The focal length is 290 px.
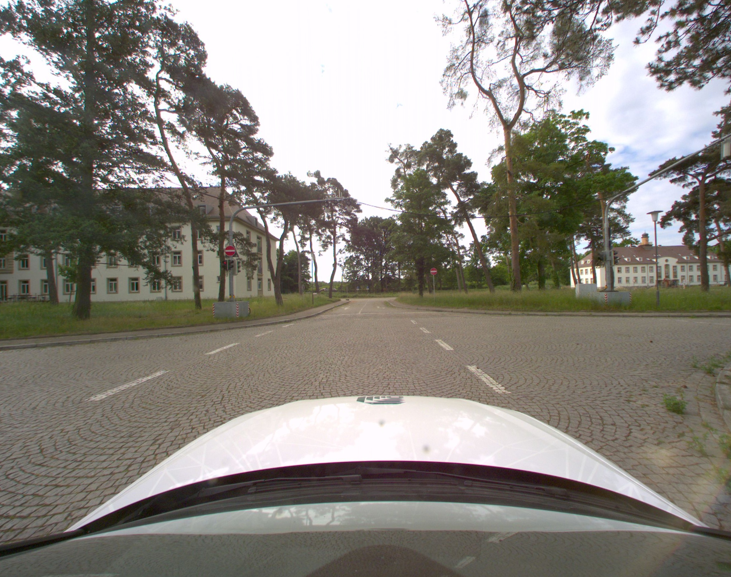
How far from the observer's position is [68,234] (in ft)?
37.8

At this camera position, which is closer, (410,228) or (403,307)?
(403,307)

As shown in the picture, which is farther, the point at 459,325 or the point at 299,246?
the point at 299,246

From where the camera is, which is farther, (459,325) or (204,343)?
(459,325)

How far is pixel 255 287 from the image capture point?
153 ft

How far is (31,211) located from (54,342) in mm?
8076

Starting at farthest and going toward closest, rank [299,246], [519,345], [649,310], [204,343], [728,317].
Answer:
1. [299,246]
2. [649,310]
3. [728,317]
4. [204,343]
5. [519,345]

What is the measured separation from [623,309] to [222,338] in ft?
65.3

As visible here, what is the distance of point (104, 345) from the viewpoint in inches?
373

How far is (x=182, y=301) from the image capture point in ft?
118

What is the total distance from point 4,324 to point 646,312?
98.2 feet

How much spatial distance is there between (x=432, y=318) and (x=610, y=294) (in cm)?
1047

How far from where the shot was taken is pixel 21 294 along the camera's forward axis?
4119 cm

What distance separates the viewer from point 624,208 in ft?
144

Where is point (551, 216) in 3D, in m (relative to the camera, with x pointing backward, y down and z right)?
(-24.41, -6.23, 16.34)

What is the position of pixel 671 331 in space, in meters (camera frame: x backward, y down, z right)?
(-8.48, 1.32, 9.47)

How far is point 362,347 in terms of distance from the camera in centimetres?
762

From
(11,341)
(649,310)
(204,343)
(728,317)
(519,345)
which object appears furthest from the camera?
(649,310)

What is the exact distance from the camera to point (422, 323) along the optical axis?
12575mm

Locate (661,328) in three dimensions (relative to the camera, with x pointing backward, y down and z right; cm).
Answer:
(-906, 132, 979)

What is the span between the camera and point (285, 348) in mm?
7872

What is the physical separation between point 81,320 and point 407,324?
50.2 ft

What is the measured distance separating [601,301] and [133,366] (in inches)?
822
